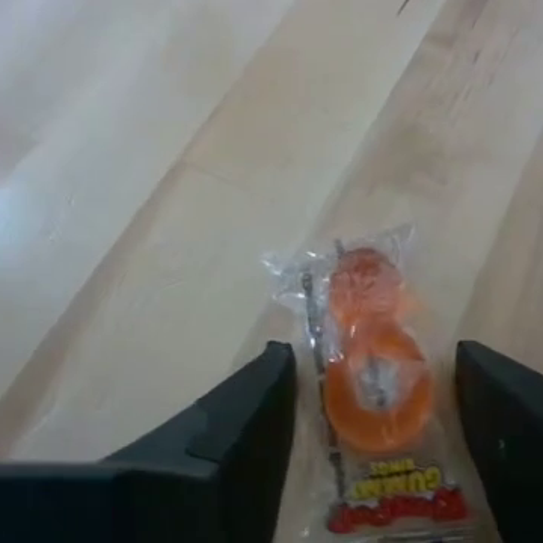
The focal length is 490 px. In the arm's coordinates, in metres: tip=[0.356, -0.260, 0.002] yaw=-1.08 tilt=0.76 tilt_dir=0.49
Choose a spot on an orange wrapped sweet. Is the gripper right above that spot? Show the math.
Orange wrapped sweet: at (365, 383)
Where the gripper would land: (378, 361)
Offset right in the picture: about -0.003 m
Offset up in the picture: about -0.005 m
Picture right, in the arm's axes = (cos(yaw), sin(yaw)) = (cos(-1.08), sin(-1.08)) = (0.471, -0.882)
Picture up, in the arm's axes = (-sin(yaw), cos(yaw)) = (0.882, 0.471)
Move = offset right * picture right + offset up * picture up = -0.003 * (0.471, -0.882) + (-0.005) * (0.882, 0.471) = (-0.006, 0.000) m
Goal = tip + move = (0.356, -0.260) + (-0.006, 0.000) = (0.350, -0.260) m
Length of the move = sqrt((-0.006)^2 + 0.000^2) = 0.006 m
Lined up (within 0.02 m)? 0.006 < 0.02, so yes
